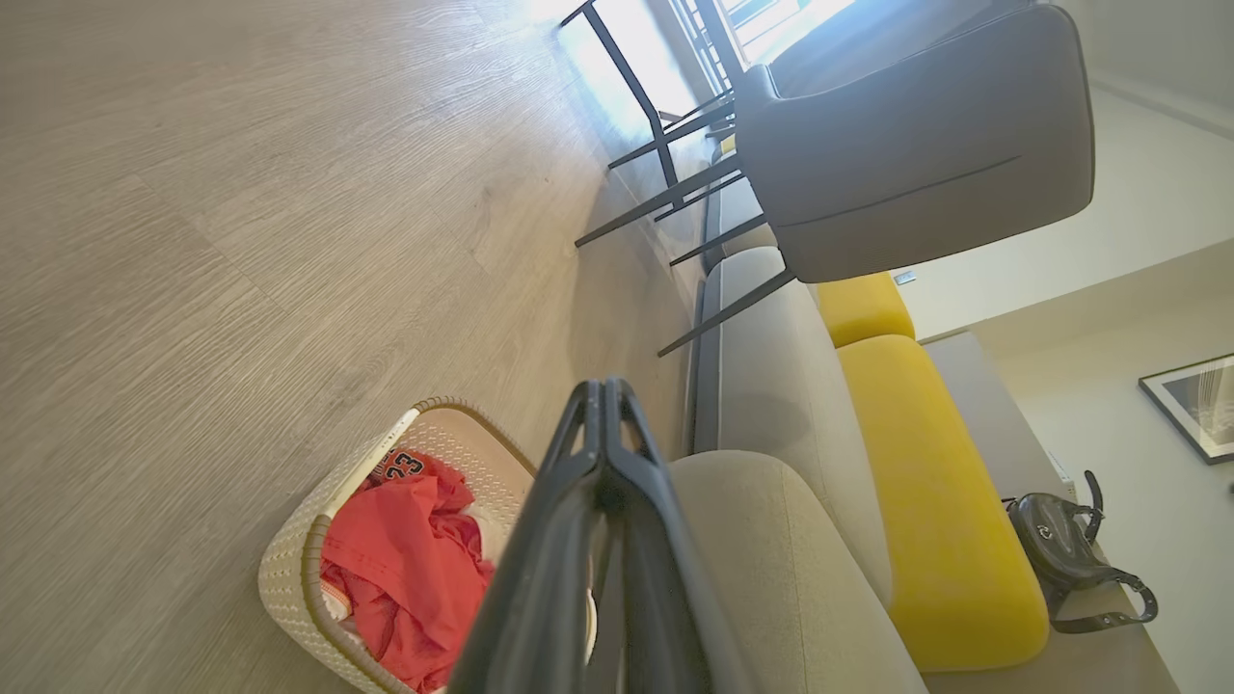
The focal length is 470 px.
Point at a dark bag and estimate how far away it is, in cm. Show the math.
Pixel: (1057, 541)
Edges: (1057, 496), (1110, 627)
Apparent size = √((1110 - 1057)² + (627 - 496)²) = 141 px
Real size ≈ 42.0 cm
Depth = focal length · real size / apparent size = 470 · 42.0 / 141 = 140.0 cm
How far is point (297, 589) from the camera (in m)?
0.32
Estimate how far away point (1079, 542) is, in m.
1.46
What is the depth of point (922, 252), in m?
0.97
